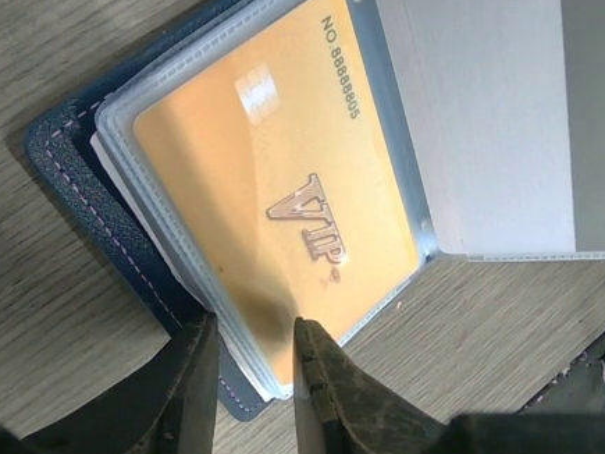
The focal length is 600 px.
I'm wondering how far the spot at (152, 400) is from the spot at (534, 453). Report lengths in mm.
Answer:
66 millimeters
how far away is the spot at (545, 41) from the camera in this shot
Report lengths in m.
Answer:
0.130 meters
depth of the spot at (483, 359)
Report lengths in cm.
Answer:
23.8 centimeters
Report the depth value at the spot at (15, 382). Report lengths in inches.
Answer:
5.0 inches
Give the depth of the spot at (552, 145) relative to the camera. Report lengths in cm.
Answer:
14.1 centimeters
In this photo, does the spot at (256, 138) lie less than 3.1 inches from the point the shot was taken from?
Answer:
no
